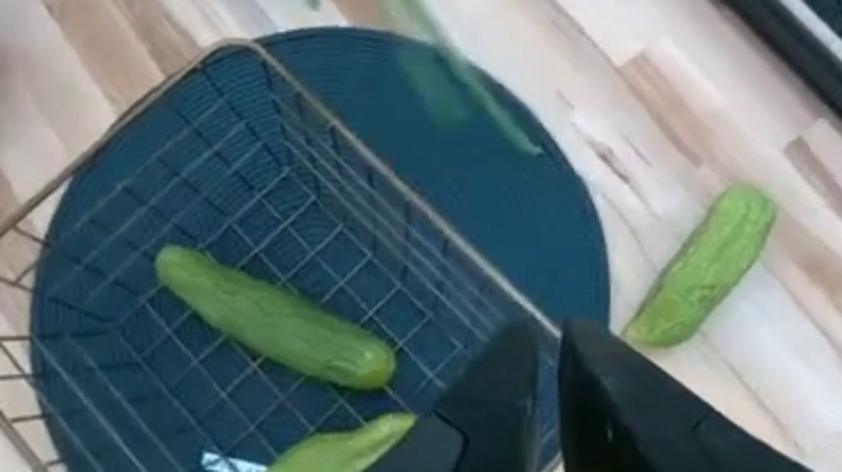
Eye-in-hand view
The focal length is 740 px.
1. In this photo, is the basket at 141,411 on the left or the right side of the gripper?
left
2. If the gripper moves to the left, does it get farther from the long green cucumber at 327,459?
no
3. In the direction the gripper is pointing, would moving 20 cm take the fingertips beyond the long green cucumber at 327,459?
no
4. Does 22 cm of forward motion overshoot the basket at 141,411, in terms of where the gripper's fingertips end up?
no
